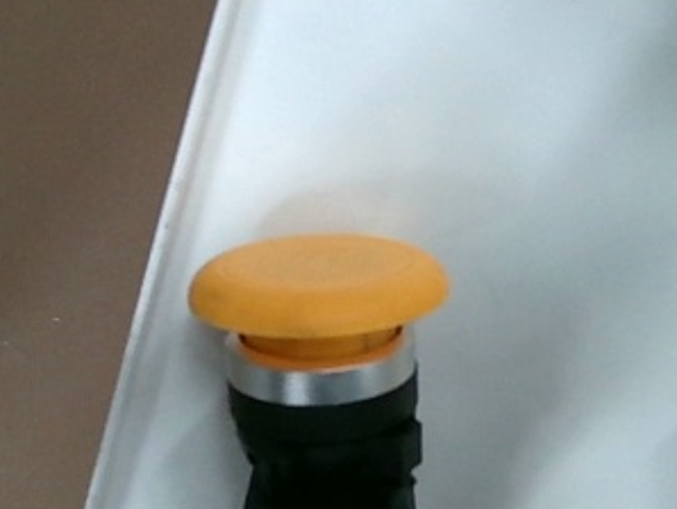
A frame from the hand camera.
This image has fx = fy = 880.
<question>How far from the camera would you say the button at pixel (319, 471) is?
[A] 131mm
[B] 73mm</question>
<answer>[A]</answer>
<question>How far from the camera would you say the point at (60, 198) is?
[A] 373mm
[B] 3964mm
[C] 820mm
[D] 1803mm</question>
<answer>[A]</answer>
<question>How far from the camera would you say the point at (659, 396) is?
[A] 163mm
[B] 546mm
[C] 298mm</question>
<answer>[A]</answer>
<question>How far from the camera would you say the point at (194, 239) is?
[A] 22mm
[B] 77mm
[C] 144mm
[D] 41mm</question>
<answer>[C]</answer>
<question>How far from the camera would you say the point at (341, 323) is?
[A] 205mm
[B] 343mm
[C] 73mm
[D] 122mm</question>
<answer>[D]</answer>
